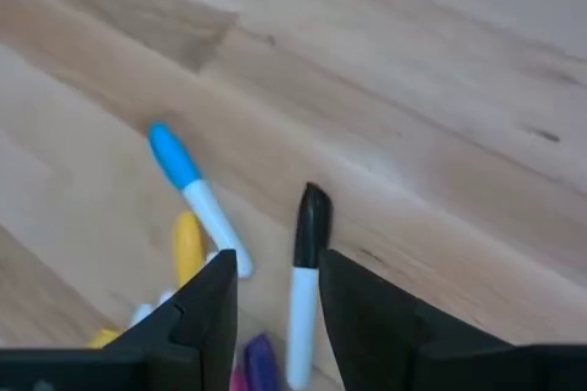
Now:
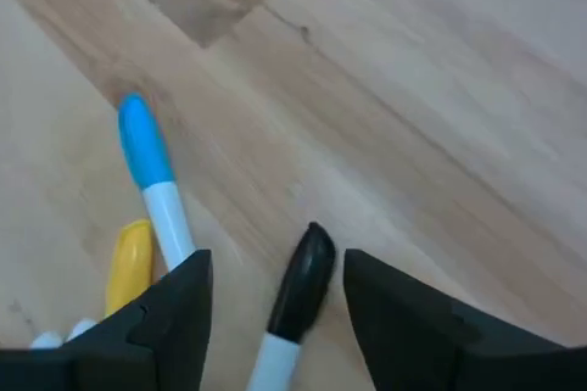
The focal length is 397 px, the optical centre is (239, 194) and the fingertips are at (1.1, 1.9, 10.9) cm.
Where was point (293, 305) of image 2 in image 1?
[307, 243]
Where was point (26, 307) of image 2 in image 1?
[121, 293]
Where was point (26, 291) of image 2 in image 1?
[118, 282]
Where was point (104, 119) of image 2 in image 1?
[139, 148]
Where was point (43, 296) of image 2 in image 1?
[132, 283]
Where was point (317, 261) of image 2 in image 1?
[317, 210]
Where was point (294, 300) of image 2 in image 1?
[307, 240]
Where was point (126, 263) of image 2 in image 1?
[184, 245]
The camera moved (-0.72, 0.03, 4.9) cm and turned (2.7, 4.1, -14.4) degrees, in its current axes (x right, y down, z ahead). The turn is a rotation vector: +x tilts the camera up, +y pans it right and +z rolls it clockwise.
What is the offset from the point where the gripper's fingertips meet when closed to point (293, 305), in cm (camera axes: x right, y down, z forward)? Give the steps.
In image 1: (307, 243)
Lens distortion: small
Corrected for the turn = (307, 243) rotated by (-2.7, -4.1, 14.4) degrees = (262, 273)
Disparity in y = 273 - 305 = -32 px
Pixels from centre = 273 - 194 = 79 px
Depth = (focal length * move down - pixels from centre * move ahead) / disparity = (397 * 0.03 - 79 * 4.9) / (-32) = (11.91 - 387.1) / (-32) = -375.19 / (-32) = 11.7 cm
Right of the camera = (x - centre x) * depth / focal length = (293 - 239) * 11.7 / 397 = 1.6 cm
Down from the camera = (y - centre y) * depth / focal length = (305 - 194) * 11.7 / 397 = 3.3 cm
Offset = (right, down, depth) - fingertips = (1.6, 3.3, 11.7) - (1.1, 1.9, 10.9) = (0.5, 1.4, 0.8) cm
Between the fingers? maybe
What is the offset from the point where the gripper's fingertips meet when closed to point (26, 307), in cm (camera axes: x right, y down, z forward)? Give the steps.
In image 1: (121, 293)
Lens distortion: small
Corrected for the turn = (121, 293) rotated by (-2.7, -4.1, 14.4) degrees = (64, 278)
Disparity in x = 64 - 26 = 38 px
Pixels from centre = 64 - 239 = -175 px
Depth = (focal length * move right - pixels from centre * move ahead) / disparity = (397 * (-0.72) - (-175) * 4.9) / 38 = (-285.84 - (-857.5)) / 38 = 571.66 / 38 = 15.0 cm
Right of the camera = (x - centre x) * depth / focal length = (26 - 239) * 15.0 / 397 = -8.0 cm
Down from the camera = (y - centre y) * depth / focal length = (307 - 194) * 15.0 / 397 = 4.3 cm
Offset = (right, down, depth) - fingertips = (-8.0, 4.3, 15.0) - (1.1, 1.9, 10.9) = (-9.1, 2.4, 4.1) cm
Between the fingers? no
